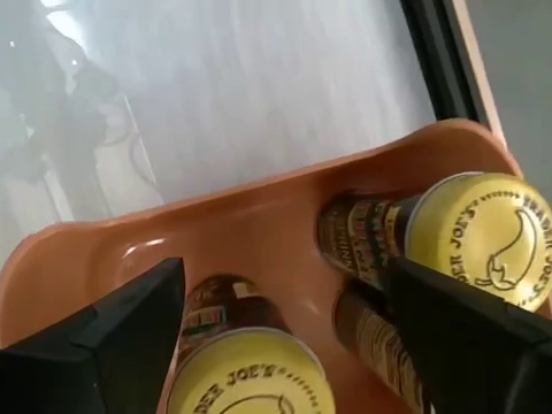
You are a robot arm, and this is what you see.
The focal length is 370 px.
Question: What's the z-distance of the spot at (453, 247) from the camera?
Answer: 0.113m

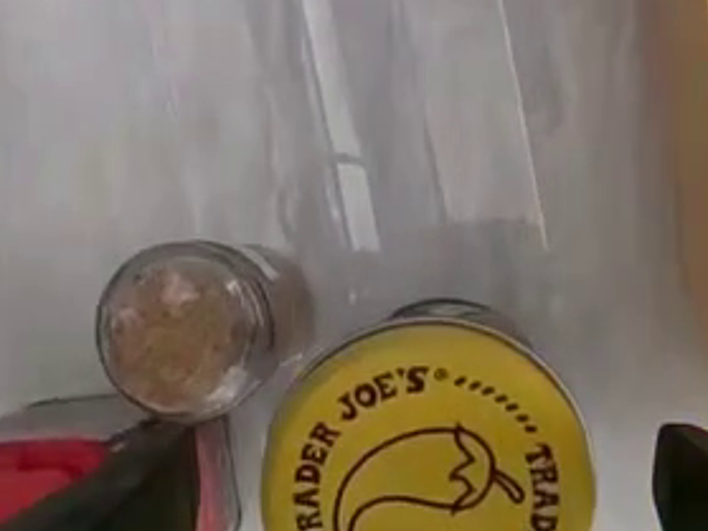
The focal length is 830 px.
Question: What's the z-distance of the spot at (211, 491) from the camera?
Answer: 0.202m

